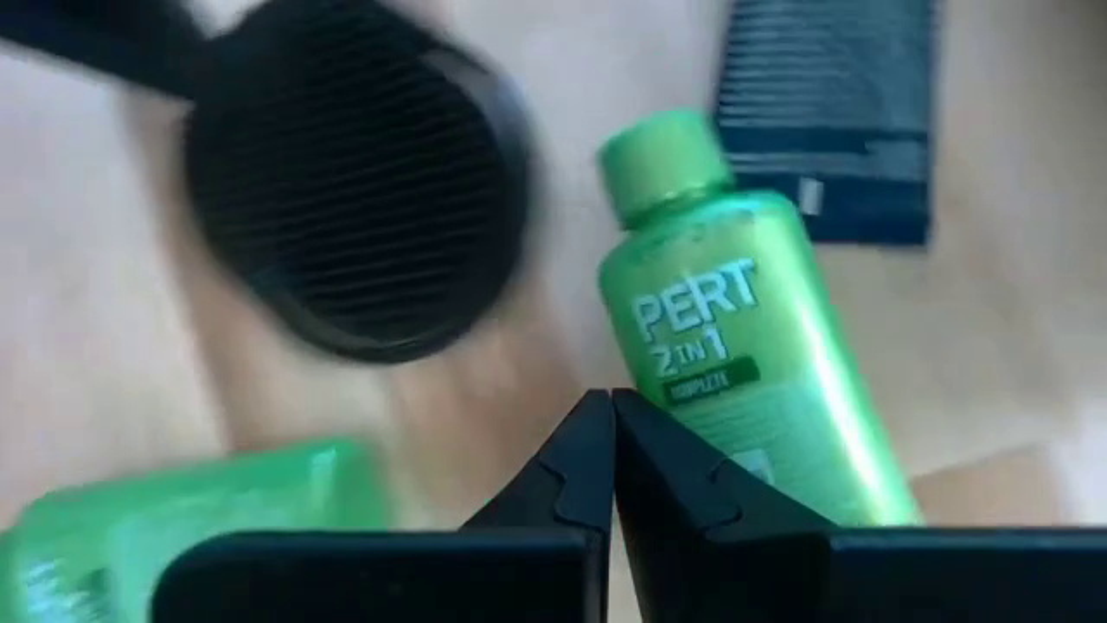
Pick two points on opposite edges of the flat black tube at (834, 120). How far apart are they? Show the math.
True span ≈ 4.0 cm
Opposite edges: (714, 117), (930, 123)
Apparent span = √((930 − 714)² + (123 − 117)²) = 216 px
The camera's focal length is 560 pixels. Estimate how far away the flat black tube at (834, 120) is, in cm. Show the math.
Distance = focal length × true span ÷ apparent span = 560 × 4.0 ÷ 216 = 10.4 cm
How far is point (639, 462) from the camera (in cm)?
7.9
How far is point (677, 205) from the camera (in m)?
0.092
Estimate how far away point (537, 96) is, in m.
0.123
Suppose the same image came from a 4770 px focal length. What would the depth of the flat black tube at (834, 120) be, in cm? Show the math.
Distance = focal length × true span ÷ apparent span = 4770 × 4.0 ÷ 216 = 88.3 cm
